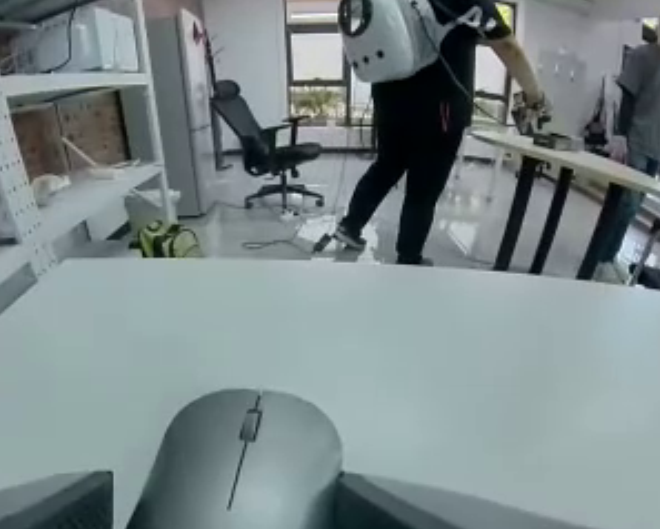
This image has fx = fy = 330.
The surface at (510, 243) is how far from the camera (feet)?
About 5.7 feet.
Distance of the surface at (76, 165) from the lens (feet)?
About 5.0 feet.
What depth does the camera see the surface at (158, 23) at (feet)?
About 6.0 feet.
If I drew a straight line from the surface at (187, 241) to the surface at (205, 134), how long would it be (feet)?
About 4.7 feet.
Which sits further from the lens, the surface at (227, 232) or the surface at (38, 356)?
The surface at (227, 232).
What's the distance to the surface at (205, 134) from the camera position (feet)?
About 8.1 feet.
